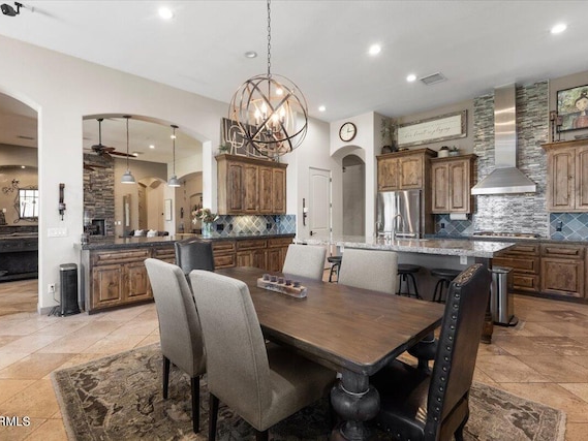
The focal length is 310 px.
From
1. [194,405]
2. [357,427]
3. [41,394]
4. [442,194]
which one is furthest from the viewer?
[442,194]

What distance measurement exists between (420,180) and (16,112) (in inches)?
306

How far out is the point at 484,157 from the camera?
18.7 ft

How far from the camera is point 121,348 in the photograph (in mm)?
3002

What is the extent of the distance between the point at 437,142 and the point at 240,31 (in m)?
4.55

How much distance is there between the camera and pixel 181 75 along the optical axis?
4661 mm

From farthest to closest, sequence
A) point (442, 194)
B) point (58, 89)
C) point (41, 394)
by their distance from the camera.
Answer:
point (442, 194) > point (58, 89) > point (41, 394)

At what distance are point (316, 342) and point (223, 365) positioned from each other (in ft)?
1.69

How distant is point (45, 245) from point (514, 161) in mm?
7148

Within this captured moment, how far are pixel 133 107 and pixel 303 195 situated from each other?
3.47 metres

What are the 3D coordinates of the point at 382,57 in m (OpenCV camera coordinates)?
(1.22, -2.24, 4.27)

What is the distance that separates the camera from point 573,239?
4882 millimetres

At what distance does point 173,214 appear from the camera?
36.7 ft

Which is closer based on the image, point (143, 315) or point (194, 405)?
point (194, 405)

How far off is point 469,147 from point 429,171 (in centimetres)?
87

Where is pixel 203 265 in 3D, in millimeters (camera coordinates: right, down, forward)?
(-981, 490, 3298)

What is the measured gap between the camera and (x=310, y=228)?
264 inches

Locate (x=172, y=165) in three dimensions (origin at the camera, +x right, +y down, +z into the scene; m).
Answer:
(-4.36, -1.95, 10.91)

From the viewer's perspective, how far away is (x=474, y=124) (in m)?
5.84

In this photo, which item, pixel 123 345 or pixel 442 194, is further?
pixel 442 194

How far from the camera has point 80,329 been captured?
3.46 meters

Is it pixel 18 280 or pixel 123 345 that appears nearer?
pixel 123 345

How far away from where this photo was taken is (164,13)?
10.6 feet
